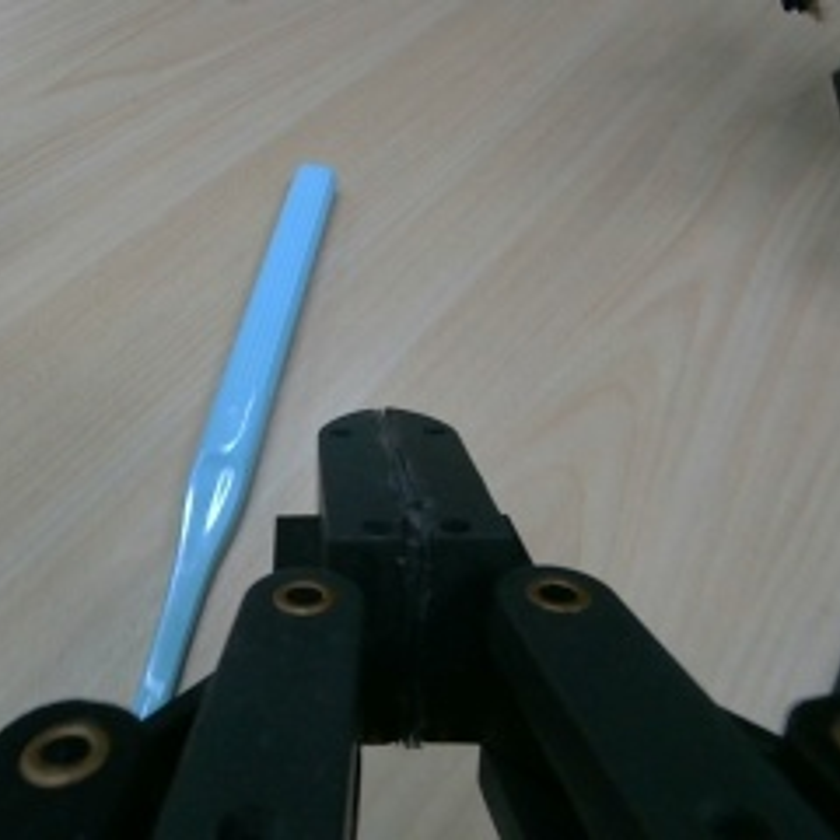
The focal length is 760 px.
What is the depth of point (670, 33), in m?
0.298
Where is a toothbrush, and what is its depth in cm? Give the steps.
Position in the image: (257, 369)
Opposite edges: (204, 432), (261, 449)
Span in pixels = √((261 - 204)² + (449 - 432)²) = 59 px
Physical span ≈ 1.3 cm
Depth = focal length × physical span / span in pixels = 760 × 1.3 / 59 = 16.7 cm
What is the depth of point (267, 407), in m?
0.171
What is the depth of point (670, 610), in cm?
15.4
